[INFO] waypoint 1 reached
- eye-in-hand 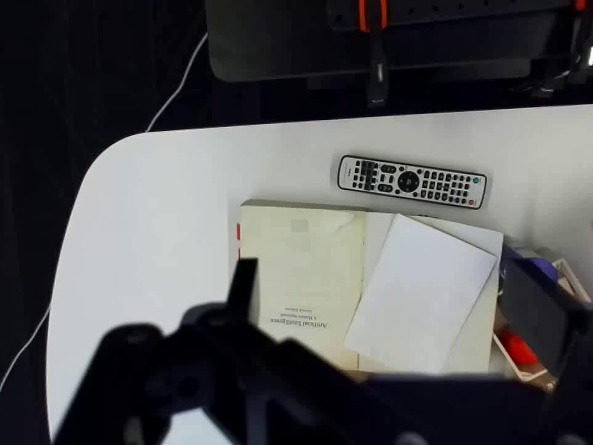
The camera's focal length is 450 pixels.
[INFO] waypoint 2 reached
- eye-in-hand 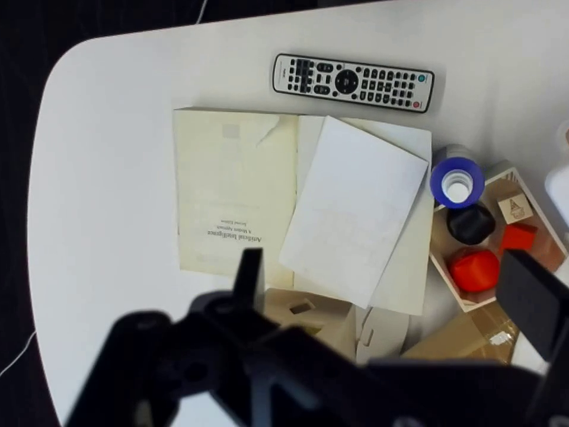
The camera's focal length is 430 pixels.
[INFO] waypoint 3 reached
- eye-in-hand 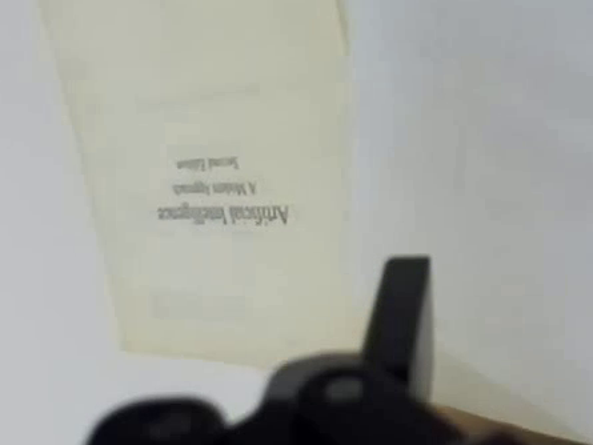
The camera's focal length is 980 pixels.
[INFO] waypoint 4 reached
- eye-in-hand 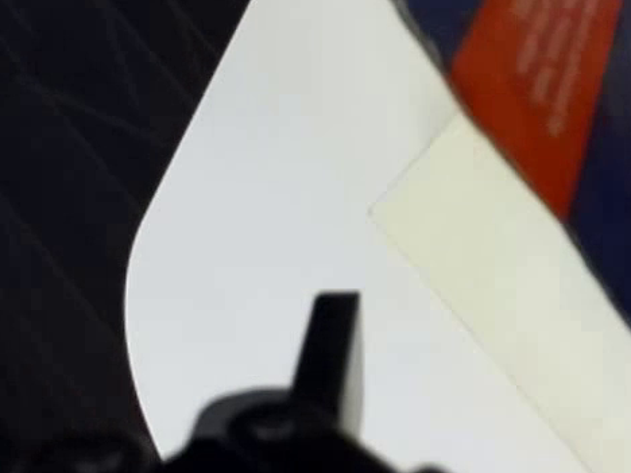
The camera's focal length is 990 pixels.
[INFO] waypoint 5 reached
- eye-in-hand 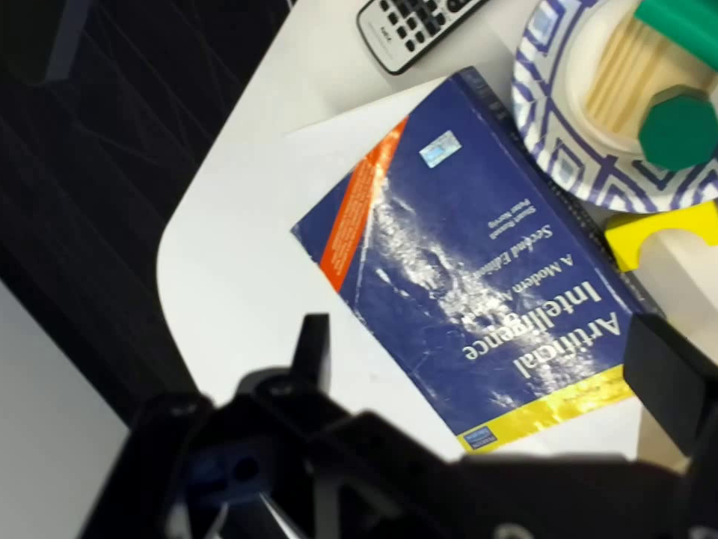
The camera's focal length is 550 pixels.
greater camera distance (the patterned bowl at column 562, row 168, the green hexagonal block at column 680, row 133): the patterned bowl
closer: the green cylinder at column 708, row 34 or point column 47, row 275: the green cylinder at column 708, row 34
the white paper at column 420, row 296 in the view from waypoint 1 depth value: 0.632 meters
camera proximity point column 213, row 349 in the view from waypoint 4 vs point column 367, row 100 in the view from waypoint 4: point column 367, row 100 in the view from waypoint 4
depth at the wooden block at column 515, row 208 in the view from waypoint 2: 0.505 meters
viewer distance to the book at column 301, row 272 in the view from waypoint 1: 0.674 meters
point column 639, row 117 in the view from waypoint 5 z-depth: 0.328 meters
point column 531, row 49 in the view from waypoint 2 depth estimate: 0.489 meters
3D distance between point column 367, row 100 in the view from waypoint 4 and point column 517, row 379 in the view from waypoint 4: 0.135 meters
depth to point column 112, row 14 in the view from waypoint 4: 1.684 meters
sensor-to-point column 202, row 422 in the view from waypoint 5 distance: 0.104 meters
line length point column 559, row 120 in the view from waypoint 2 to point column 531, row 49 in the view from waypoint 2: 0.087 meters
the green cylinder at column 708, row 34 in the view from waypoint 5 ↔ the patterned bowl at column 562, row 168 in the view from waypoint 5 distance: 0.097 meters
